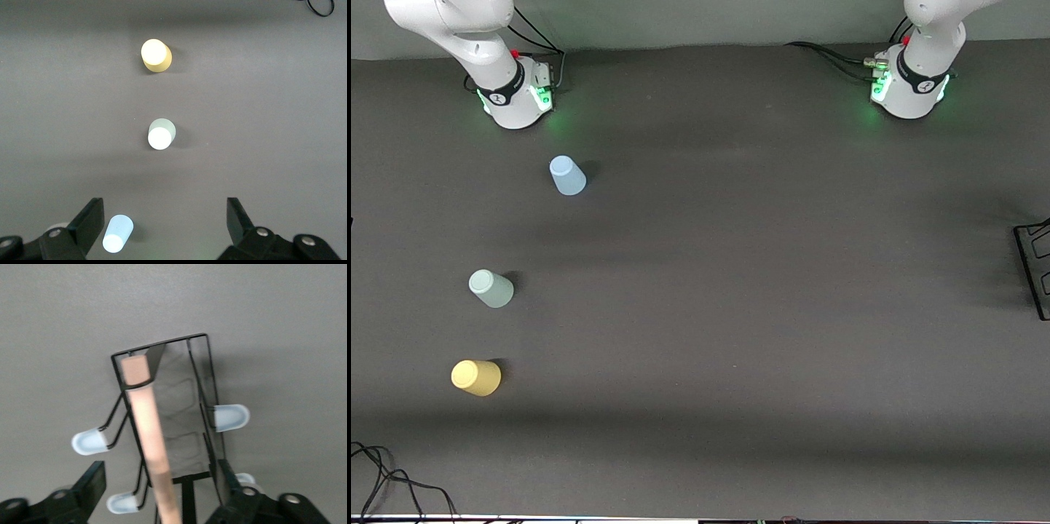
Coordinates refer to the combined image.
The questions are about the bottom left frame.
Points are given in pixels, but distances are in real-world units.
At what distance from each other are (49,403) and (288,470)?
1.294 feet

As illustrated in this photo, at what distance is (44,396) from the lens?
30.2cm

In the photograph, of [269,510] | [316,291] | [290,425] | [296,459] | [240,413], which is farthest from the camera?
[296,459]

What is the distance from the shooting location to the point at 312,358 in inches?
11.35

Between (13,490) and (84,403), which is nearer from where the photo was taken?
(84,403)

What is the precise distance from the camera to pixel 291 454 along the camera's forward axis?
33.9cm

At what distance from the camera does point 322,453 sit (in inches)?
13.36

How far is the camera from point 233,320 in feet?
0.89

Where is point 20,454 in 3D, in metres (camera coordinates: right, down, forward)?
(-0.248, 0.094, 0.334)

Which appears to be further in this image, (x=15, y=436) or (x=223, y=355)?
(x=15, y=436)

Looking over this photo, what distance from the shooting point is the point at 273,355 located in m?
0.29

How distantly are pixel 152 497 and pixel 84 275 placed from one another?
13.72 inches

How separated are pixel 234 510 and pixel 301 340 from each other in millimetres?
270

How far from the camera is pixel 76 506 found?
0.305ft

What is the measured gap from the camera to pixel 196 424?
32.0 centimetres

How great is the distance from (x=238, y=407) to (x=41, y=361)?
0.27 metres

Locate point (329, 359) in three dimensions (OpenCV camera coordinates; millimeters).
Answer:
(214, -51, 289)
